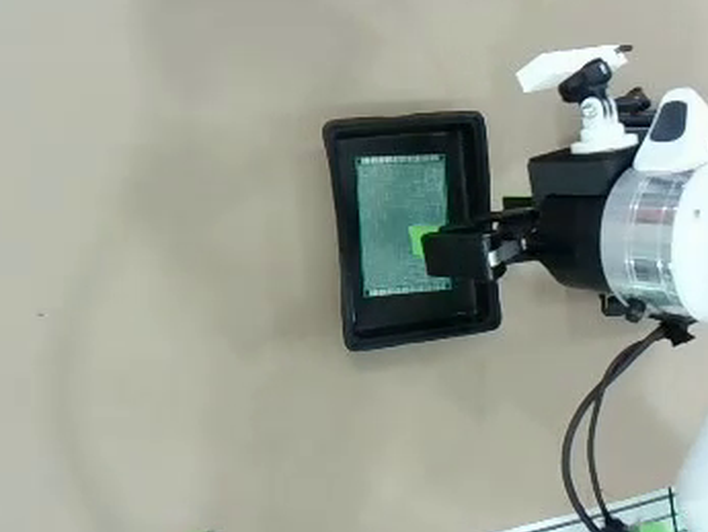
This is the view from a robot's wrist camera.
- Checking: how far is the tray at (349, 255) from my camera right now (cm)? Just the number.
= 61.1
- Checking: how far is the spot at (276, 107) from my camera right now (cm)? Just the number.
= 61.1
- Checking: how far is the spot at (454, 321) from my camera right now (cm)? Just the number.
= 63.9
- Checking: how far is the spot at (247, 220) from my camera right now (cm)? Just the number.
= 61.5
